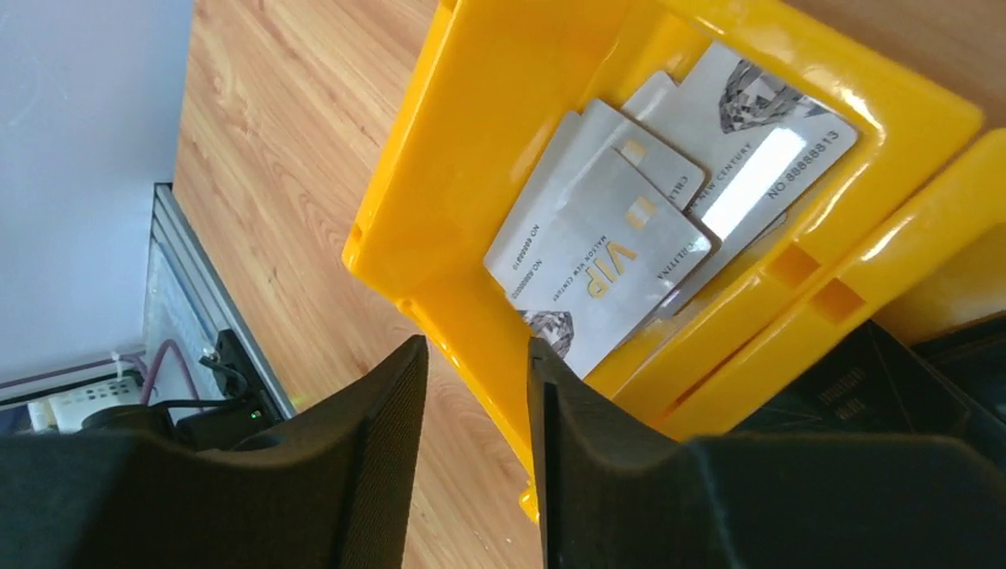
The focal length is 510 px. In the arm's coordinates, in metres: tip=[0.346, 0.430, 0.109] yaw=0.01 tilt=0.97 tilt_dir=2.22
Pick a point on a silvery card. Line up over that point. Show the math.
Silvery card: pixel (619, 248)
Where the gripper would land: (606, 310)
Offset right in the image ≈ 0.006 m
Offset up in the image ≈ 0.025 m
Image right, in the arm's axes = (cos(yaw), sin(yaw)) = (cos(0.01), sin(0.01)) = (1.000, 0.010)
Image up, in the arm's axes = (-sin(yaw), cos(yaw)) = (-0.010, 1.000)
Move = offset right * image right + offset up * image up = 0.006 * (1.000, 0.010) + 0.025 * (-0.010, 1.000) = (0.006, 0.025) m
New position = tip + move = (0.346, 0.430) + (0.006, 0.025) = (0.352, 0.455) m
Length of the move = sqrt(0.006^2 + 0.025^2) = 0.026 m
Lined up to begin with (within 0.02 m)? 0.026 >= 0.02, so no
